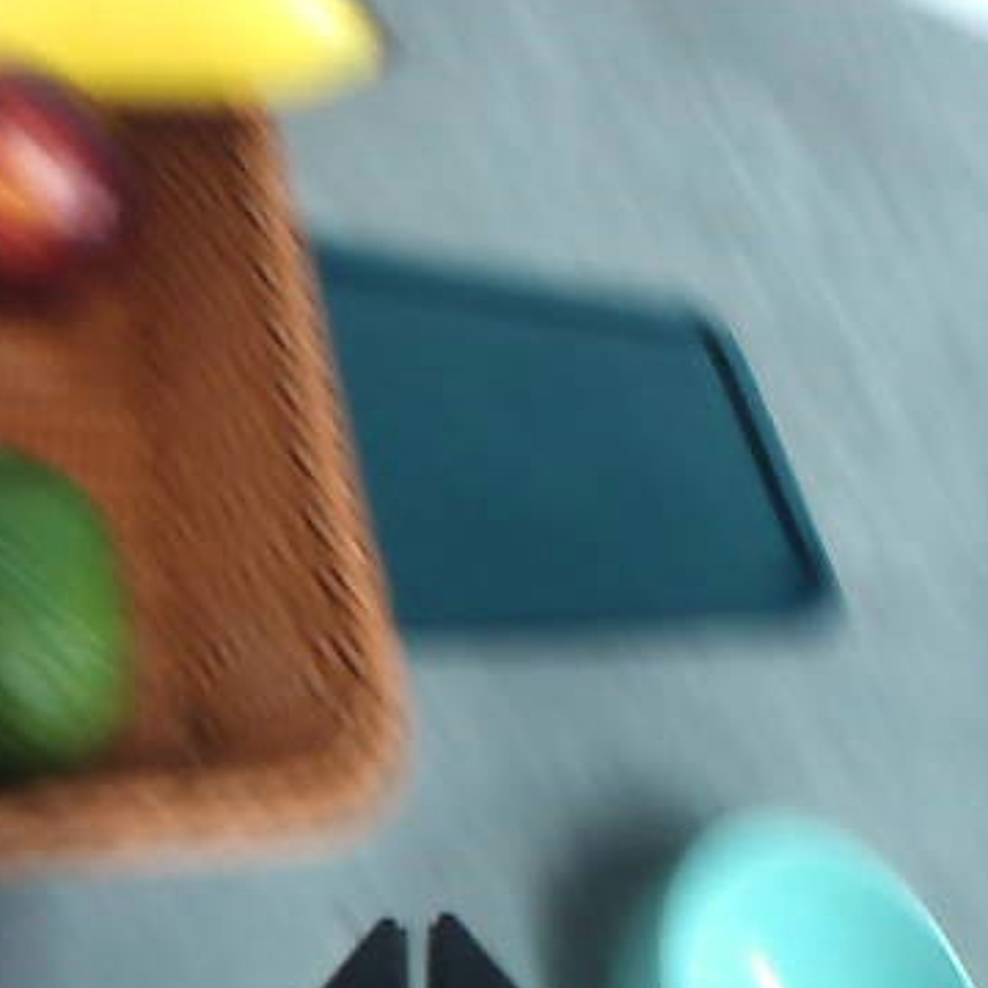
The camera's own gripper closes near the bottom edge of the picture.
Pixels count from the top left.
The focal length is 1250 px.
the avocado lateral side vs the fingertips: left
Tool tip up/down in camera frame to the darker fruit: up
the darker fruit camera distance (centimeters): 31.8
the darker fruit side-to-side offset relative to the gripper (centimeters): left: 9.7
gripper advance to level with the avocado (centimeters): 14.3
